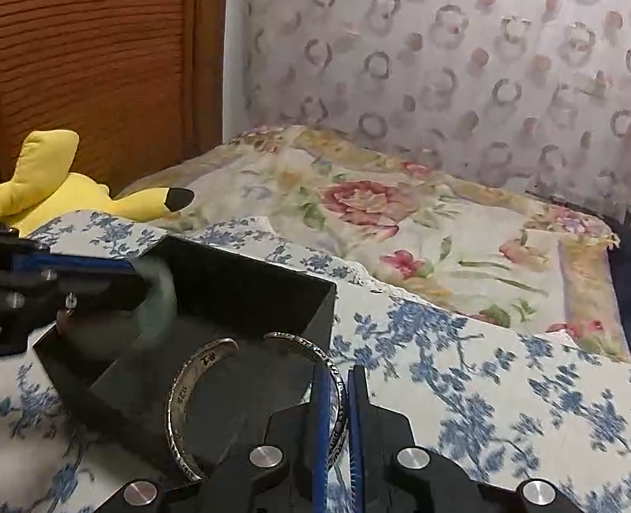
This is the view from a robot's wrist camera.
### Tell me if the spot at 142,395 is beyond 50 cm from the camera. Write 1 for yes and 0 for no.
0

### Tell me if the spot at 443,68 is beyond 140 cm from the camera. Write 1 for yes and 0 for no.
1

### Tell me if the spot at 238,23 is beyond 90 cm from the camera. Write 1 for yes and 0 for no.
1

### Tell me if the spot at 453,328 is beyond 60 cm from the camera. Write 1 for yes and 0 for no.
0

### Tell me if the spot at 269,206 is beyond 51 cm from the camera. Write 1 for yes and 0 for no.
1

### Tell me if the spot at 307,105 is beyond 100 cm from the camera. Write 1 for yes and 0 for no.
1

